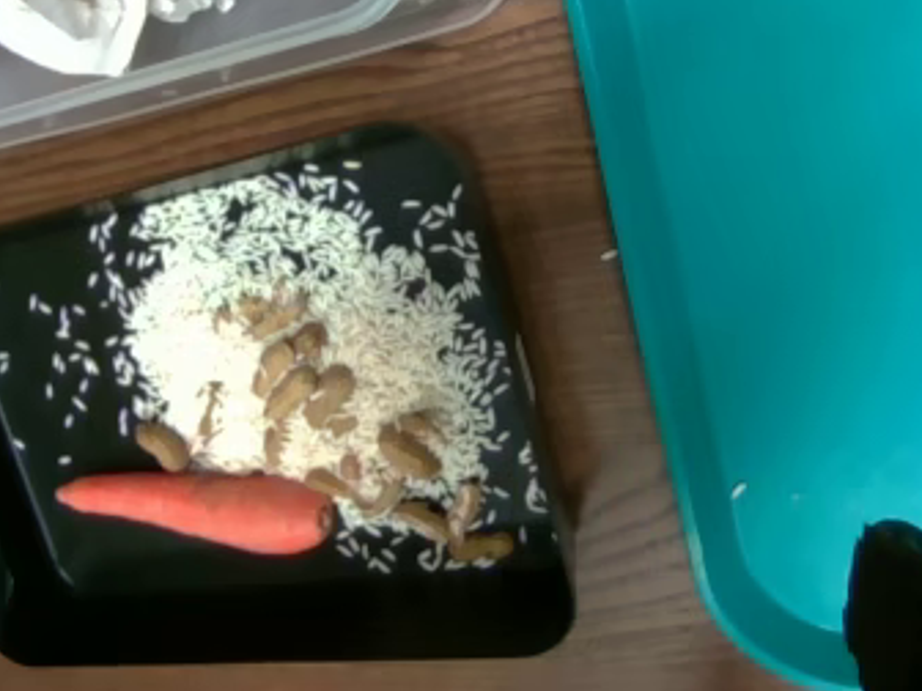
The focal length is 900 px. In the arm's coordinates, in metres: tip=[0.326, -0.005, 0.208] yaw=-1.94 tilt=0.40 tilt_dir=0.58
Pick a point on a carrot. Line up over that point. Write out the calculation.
Carrot: at (264, 514)
Spot straight below the gripper: (631, 211)
Gap right in the image ≈ -0.130 m
Gap up in the image ≈ -0.127 m
Image right, in the arm's axes = (cos(yaw), sin(yaw)) = (cos(-1.94), sin(-1.94)) = (-0.361, -0.933)
Image up, in the arm's axes = (-sin(yaw), cos(yaw)) = (0.933, -0.361)
Move = gap right × image right + gap up × image up = -0.130 × (-0.361, -0.933) + (-0.127) × (0.933, -0.361) = (-0.072, 0.167) m
New position = tip + move = (0.326, -0.005) + (-0.072, 0.167) = (0.254, 0.162) m
Length of the move = √((-0.072)² + 0.167²) = 0.182 m
Already lined up (within 0.02 m)? 0.182 ≥ 0.02, so no
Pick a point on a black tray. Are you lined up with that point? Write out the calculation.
Black tray: at (135, 593)
Spot straight below the gripper: (631, 211)
Gap right in the image ≈ -0.210 m
Gap up in the image ≈ -0.196 m
Image right, in the arm's axes = (cos(yaw), sin(yaw)) = (cos(-1.94), sin(-1.94)) = (-0.361, -0.933)
Image up, in the arm's axes = (-sin(yaw), cos(yaw)) = (0.933, -0.361)
Move = gap right × image right + gap up × image up = -0.210 × (-0.361, -0.933) + (-0.196) × (0.933, -0.361) = (-0.107, 0.267) m
New position = tip + move = (0.326, -0.005) + (-0.107, 0.267) = (0.219, 0.262) m
Length of the move = √((-0.107)² + 0.267²) = 0.288 m
Lined up (within 0.02 m)? 0.288 ≥ 0.02, so no
